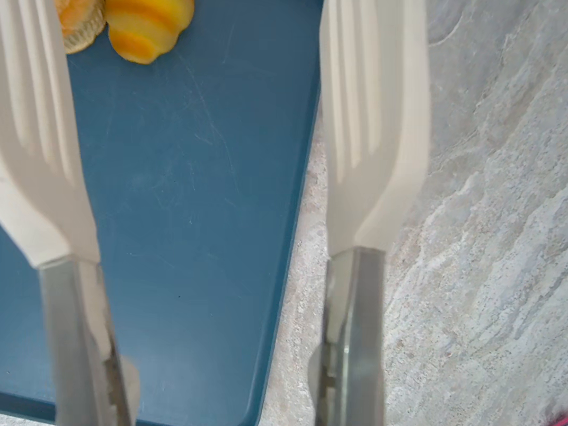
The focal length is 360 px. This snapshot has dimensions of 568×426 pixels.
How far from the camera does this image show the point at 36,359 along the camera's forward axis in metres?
0.26

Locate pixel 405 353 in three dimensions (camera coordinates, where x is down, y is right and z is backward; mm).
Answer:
(114, 100, -329)

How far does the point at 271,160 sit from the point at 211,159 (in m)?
0.05

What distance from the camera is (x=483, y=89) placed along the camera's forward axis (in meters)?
0.36

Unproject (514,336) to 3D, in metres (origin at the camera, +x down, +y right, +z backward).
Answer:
(0.101, 0.196, -0.352)

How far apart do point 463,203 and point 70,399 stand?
1.151 ft

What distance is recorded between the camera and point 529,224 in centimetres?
36.0

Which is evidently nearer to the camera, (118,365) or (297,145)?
(118,365)

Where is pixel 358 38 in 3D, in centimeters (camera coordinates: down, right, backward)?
(-3.3, 1.4, -7.6)

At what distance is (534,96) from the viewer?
0.37 meters

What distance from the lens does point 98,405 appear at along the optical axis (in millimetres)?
57

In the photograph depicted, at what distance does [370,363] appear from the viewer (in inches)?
2.79

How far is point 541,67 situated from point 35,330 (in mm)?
492

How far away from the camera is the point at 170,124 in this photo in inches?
11.32

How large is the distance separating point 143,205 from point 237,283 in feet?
0.32

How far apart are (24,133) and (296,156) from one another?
0.856 ft

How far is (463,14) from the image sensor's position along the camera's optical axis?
1.172 ft

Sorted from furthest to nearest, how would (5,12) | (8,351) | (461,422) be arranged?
1. (461,422)
2. (8,351)
3. (5,12)

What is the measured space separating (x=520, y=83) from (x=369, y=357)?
377 mm

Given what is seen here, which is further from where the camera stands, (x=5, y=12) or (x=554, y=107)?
(x=554, y=107)

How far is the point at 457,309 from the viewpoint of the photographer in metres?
0.34

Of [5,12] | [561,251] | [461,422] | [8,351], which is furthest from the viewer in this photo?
[561,251]

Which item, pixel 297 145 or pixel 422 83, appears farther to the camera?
pixel 297 145
